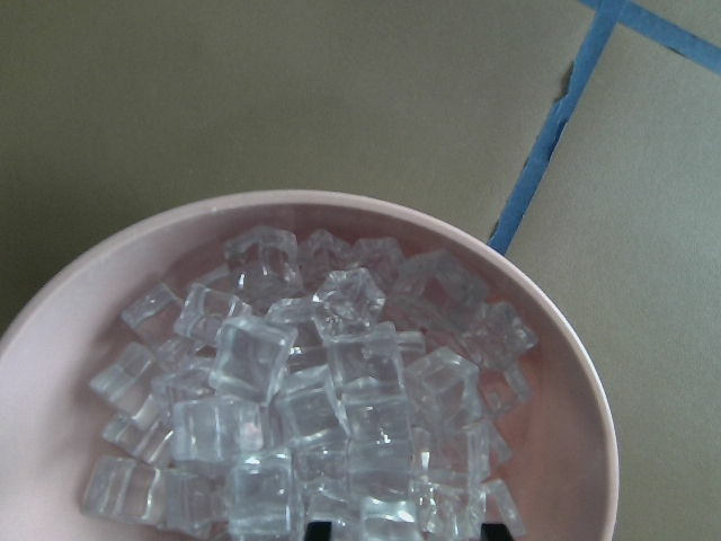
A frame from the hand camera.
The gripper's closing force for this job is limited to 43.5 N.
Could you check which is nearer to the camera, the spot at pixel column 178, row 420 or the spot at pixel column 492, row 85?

spot at pixel column 178, row 420

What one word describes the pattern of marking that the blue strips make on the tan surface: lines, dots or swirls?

Lines

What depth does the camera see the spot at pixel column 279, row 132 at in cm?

23.2

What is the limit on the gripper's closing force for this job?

The closing force is limited to 43.5 N.

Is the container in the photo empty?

No, it holds many clear pieces.

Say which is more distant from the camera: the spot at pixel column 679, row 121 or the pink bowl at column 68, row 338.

spot at pixel column 679, row 121

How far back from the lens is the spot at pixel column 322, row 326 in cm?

18.6

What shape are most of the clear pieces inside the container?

Roughly cube-shaped

